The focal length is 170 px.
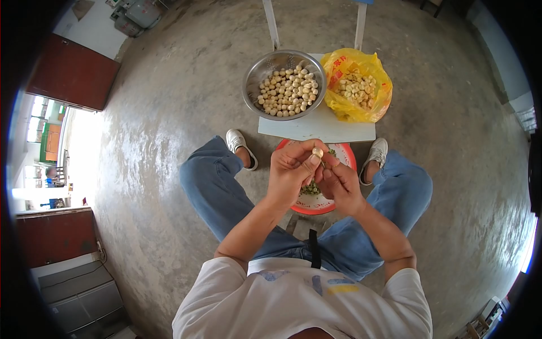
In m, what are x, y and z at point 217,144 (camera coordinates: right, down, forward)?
(-0.214, -0.101, 0.596)

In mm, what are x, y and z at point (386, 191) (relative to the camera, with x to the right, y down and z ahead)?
(268, 47, 361)

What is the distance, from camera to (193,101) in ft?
2.968

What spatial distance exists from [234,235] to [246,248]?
0.134 ft

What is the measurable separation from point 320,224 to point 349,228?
1.132 ft

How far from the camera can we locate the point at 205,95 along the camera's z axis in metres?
0.885

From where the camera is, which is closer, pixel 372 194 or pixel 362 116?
pixel 362 116

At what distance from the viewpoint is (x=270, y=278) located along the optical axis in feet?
0.830

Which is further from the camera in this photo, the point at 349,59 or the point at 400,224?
the point at 349,59

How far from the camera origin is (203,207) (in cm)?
40.5

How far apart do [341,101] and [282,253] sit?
41.0 centimetres

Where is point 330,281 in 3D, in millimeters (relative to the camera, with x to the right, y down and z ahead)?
(97, 198, 258)

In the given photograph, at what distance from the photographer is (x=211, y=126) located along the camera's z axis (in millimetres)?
877

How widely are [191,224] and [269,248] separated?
2.205 feet

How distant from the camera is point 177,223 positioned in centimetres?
91.3

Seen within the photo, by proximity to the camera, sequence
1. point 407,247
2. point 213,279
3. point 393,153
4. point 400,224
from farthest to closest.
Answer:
point 393,153
point 400,224
point 407,247
point 213,279

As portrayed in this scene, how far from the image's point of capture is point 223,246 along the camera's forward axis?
32.3 cm

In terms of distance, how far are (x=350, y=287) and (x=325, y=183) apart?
190 millimetres

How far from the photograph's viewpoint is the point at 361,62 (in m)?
0.318

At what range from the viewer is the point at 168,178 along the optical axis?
93.3cm

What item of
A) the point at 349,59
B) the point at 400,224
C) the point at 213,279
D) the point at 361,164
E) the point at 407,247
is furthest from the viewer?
the point at 361,164

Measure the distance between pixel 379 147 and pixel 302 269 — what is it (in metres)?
0.608
